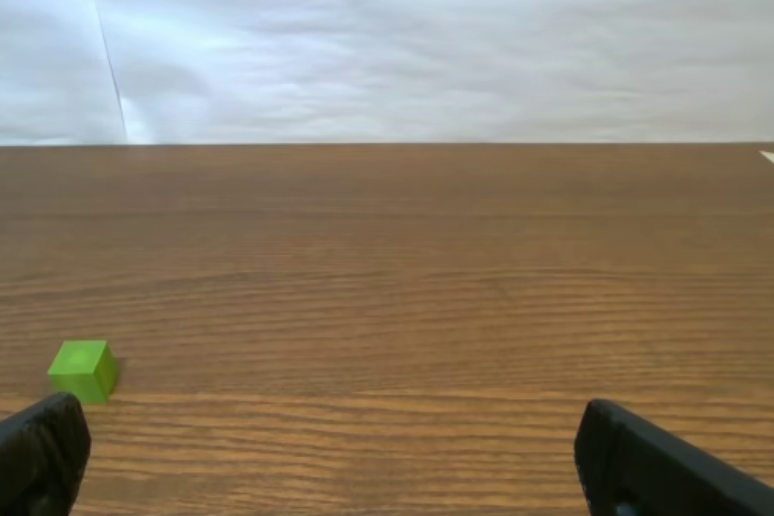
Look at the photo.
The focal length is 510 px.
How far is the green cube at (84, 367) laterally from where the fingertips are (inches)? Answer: 5.6 left
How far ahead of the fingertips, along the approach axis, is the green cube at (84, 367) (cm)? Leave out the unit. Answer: 15.3
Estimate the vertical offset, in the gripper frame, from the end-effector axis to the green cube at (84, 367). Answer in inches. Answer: 4.5 down
